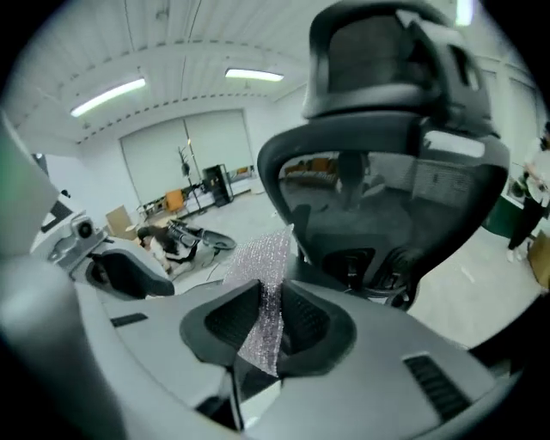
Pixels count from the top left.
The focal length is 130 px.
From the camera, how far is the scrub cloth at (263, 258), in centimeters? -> 11.2
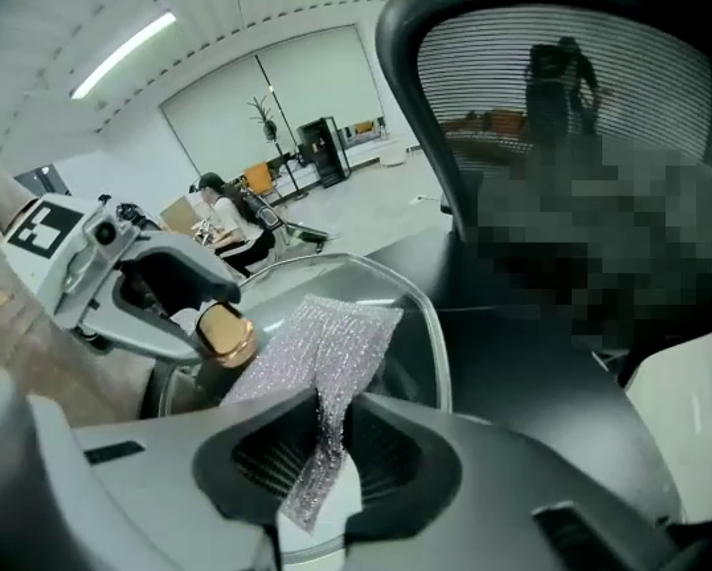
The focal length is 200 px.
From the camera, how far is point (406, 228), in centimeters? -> 163.2
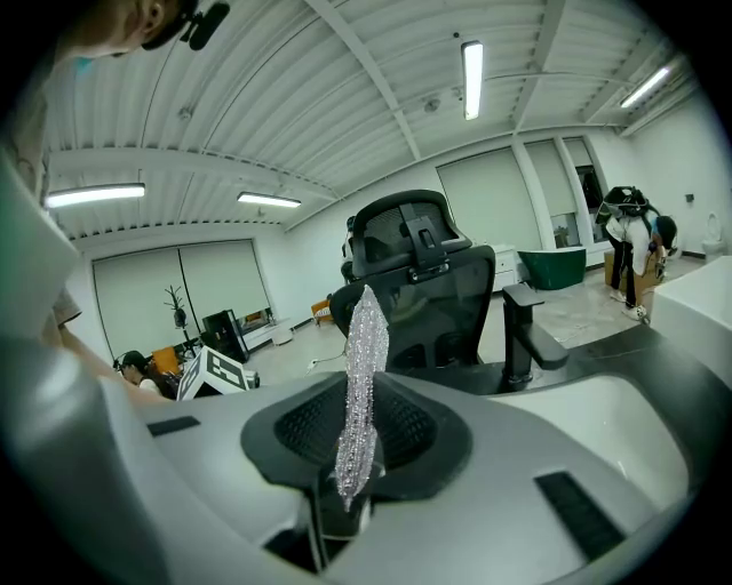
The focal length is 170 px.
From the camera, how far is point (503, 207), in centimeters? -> 245.5
